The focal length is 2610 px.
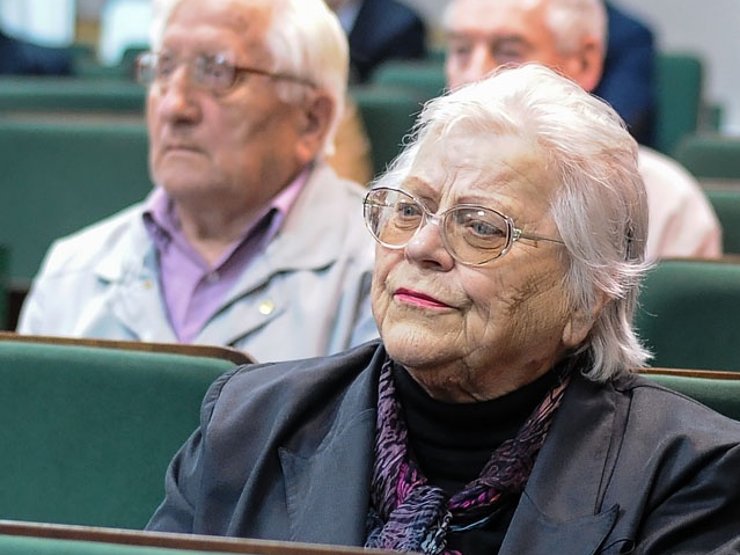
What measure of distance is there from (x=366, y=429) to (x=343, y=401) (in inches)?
4.4

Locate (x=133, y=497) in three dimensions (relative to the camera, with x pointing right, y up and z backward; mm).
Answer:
(-292, -272, -3216)

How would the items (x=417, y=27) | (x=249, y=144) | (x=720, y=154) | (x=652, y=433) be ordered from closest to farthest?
(x=652, y=433) → (x=249, y=144) → (x=720, y=154) → (x=417, y=27)

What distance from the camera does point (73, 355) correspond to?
3.20 m

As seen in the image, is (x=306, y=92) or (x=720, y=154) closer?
(x=306, y=92)

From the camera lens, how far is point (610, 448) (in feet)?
9.07

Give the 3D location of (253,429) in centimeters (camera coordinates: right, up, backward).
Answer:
(-13, -17, -295)

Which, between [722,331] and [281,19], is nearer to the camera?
[722,331]

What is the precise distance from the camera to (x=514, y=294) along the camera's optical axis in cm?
290

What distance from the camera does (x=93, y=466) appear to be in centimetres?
322

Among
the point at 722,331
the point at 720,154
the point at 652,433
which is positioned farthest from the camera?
the point at 720,154

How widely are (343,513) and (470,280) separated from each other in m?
0.31

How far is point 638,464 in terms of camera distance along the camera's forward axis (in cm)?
271

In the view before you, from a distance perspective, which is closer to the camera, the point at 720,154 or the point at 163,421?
the point at 163,421

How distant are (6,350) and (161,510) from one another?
351 millimetres

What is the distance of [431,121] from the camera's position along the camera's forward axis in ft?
10.0

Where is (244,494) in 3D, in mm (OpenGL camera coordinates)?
(-137, -237, -2847)

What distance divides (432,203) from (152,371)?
0.45 meters

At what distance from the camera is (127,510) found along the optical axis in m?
3.21

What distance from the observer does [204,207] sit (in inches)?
173

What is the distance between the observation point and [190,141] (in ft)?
14.5

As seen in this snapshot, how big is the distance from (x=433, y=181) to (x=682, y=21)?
10872mm

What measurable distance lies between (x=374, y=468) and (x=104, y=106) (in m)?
4.33
